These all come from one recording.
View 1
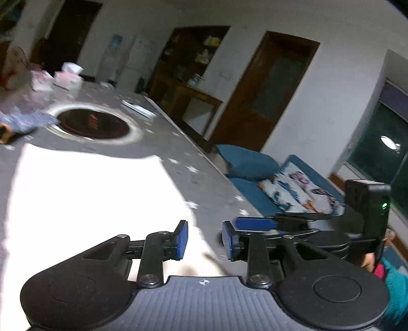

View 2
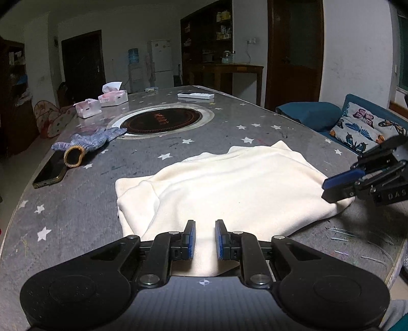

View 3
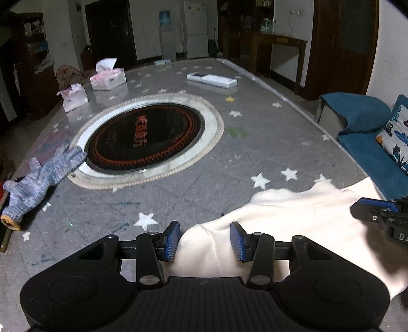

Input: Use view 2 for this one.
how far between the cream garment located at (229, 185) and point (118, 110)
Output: Best guess: 2.1 feet.
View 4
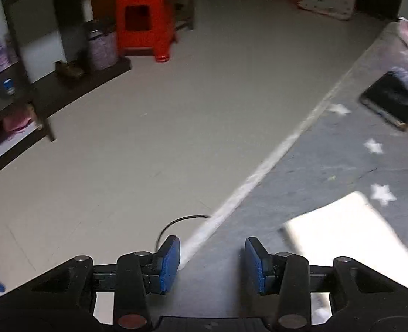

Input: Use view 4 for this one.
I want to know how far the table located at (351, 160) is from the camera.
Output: The depth is 0.8 feet.
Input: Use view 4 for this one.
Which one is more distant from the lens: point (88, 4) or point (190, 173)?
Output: Probably point (88, 4).
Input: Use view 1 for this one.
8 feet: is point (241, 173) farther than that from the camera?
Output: no
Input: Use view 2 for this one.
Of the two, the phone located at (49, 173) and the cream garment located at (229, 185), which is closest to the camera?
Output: The cream garment is closer.
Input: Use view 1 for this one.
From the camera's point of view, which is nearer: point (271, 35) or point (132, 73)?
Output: Looks like point (271, 35).
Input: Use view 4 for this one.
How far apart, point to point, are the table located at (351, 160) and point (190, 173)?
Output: Approximately 2.9 feet.
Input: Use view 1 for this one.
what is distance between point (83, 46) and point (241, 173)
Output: The distance is about 15.1 feet.
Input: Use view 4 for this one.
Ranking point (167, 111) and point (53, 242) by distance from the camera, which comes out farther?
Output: point (167, 111)
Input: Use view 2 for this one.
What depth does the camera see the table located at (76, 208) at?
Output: About 0.7 feet from the camera.
